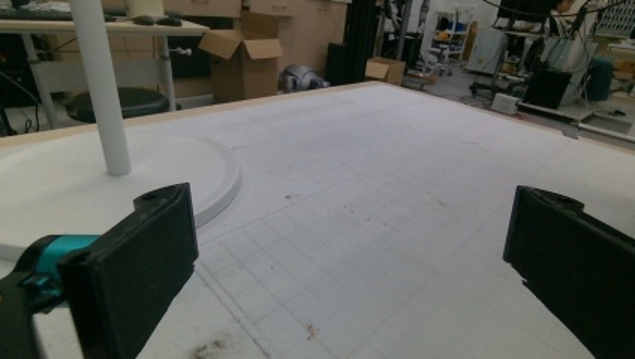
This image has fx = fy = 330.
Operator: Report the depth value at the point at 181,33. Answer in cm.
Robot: 151.8 centimetres
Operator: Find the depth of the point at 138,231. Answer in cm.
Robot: 6.3 centimetres
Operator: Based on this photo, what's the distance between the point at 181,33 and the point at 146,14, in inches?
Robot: 9.0 inches
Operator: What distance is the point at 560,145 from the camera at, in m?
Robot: 0.514 metres
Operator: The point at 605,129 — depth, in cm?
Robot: 276.1 centimetres
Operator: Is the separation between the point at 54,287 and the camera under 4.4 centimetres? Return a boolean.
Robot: false
